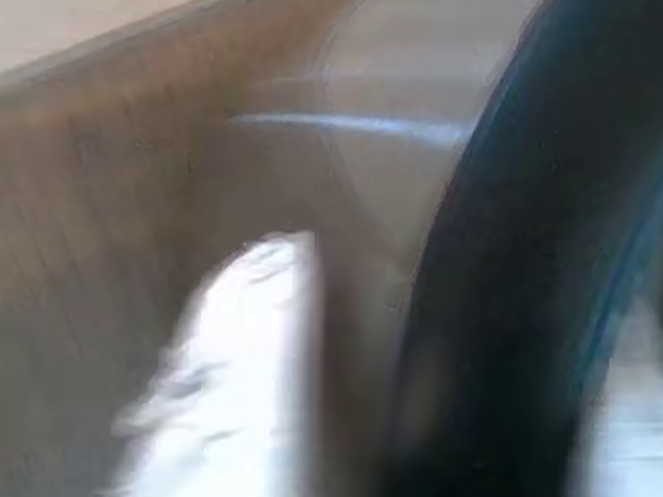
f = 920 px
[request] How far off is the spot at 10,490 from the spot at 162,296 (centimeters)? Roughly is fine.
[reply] 10 centimeters
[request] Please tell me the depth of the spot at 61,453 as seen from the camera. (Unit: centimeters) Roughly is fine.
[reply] 38 centimeters
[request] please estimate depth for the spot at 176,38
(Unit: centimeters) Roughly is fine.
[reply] 38 centimeters
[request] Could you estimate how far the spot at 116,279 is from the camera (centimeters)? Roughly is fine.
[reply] 38 centimeters
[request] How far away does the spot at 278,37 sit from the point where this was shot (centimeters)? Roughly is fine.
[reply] 40 centimeters
